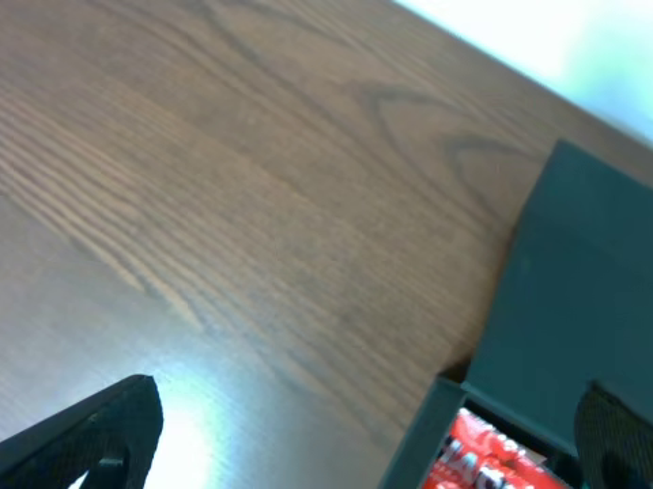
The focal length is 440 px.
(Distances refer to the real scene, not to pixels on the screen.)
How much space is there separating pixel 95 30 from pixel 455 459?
1.598 feet

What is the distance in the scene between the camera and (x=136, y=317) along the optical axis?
1.252 feet

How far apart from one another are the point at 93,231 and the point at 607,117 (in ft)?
1.57

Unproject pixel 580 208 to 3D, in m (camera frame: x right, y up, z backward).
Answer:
(0.227, 0.032, -0.375)

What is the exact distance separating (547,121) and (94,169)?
1.357 feet

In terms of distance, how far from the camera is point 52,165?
0.41 meters

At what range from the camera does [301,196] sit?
0.39 metres

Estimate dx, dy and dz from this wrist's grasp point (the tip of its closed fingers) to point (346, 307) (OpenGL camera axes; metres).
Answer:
(0.010, -0.019, -0.278)

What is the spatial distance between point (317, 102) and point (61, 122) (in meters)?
0.23

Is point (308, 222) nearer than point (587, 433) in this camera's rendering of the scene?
No

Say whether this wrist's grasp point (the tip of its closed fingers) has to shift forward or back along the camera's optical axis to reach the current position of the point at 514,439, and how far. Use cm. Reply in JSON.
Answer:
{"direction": "forward", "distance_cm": 20.9}

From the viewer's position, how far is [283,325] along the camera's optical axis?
373mm

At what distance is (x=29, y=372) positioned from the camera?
378 millimetres

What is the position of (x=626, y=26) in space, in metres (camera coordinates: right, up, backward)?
(0.232, 0.169, -0.320)

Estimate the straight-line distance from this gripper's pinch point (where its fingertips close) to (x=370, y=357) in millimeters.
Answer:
277

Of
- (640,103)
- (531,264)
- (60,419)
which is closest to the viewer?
(60,419)

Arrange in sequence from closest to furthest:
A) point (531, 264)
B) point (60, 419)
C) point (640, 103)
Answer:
point (60, 419)
point (531, 264)
point (640, 103)

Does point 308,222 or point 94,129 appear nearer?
point 308,222

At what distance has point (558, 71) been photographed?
39.1 centimetres

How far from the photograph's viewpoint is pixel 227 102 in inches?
16.33

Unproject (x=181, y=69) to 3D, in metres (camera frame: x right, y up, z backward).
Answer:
(-0.133, 0.163, -0.424)

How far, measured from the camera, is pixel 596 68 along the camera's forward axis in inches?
14.38

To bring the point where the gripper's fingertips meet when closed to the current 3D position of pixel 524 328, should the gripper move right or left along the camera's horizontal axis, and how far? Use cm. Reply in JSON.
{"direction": "right", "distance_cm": 13.7}

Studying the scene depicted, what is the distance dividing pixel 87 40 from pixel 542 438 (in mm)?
511

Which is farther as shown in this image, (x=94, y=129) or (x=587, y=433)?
(x=94, y=129)

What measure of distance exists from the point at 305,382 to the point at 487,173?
24.2 cm

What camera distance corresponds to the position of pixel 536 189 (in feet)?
1.25
